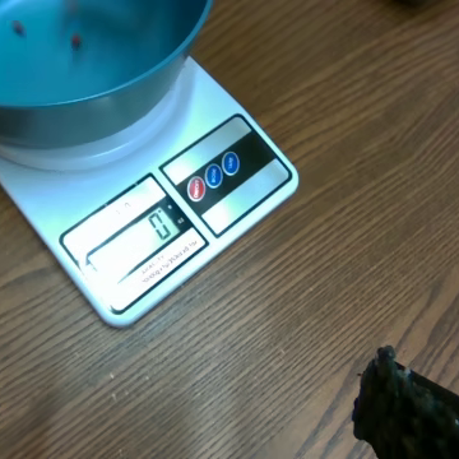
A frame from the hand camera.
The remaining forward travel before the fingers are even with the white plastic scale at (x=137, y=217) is 148 millimetres.
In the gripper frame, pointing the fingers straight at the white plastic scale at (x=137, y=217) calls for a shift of 19 millimetres to the left and 27 millimetres down.
